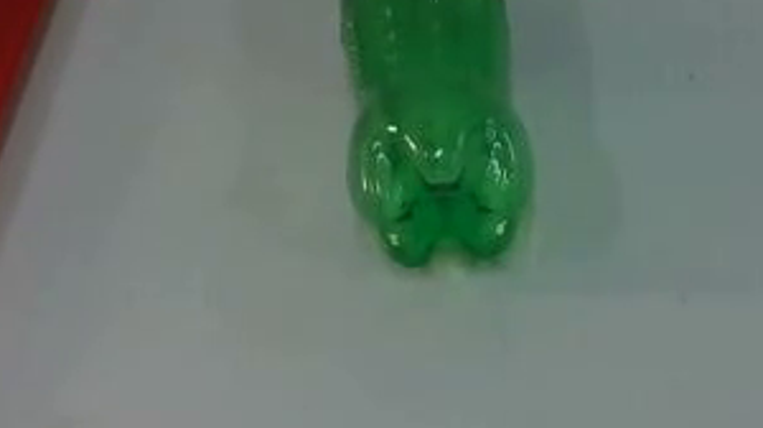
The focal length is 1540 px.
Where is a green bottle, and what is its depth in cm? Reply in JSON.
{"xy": [438, 141], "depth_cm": 49.9}
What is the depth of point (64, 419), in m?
0.490
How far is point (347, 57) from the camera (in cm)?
59.8
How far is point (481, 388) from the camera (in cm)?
49.1
